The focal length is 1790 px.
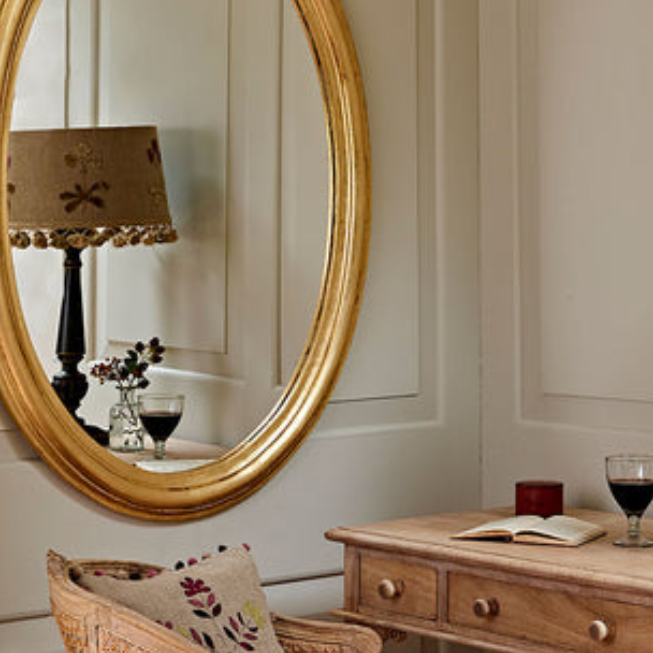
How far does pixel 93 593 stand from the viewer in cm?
283

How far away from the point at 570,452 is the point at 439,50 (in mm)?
914

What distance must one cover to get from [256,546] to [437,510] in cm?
49

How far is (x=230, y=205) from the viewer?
3.57 meters

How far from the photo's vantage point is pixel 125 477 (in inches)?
134

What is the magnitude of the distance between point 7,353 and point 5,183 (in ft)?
1.00

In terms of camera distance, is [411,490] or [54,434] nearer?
[54,434]

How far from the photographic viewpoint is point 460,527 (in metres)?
3.46

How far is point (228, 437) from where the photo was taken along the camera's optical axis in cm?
356

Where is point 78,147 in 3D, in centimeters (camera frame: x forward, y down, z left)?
(330, -33, 46)

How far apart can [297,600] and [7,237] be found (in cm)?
101

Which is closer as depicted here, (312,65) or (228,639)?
(228,639)

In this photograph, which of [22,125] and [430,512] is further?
[430,512]

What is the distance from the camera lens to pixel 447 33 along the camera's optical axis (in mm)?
3947

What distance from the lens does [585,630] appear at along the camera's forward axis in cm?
298

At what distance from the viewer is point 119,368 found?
336cm

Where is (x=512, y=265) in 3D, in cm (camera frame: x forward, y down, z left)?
(392, -13, -40)

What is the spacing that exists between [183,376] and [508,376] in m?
0.83

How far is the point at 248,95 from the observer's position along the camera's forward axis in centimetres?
359

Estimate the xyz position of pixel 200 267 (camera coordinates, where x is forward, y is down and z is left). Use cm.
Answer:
(349, -11, 24)

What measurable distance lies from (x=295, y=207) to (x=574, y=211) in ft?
1.92
